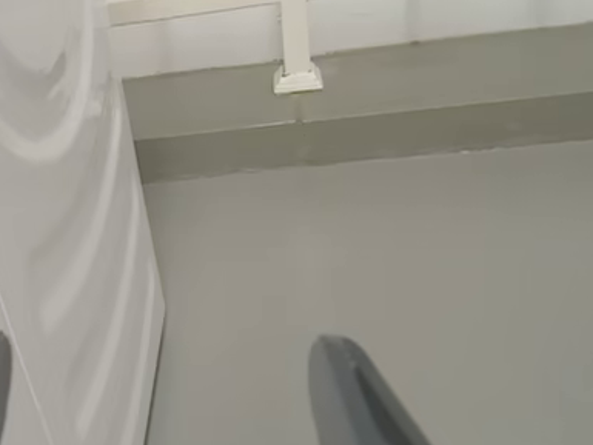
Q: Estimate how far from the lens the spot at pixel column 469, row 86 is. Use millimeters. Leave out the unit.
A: 1121
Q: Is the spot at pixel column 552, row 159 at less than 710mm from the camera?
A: no
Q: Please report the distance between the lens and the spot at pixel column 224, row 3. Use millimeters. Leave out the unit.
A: 1065
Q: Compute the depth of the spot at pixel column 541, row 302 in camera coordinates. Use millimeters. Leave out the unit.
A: 825
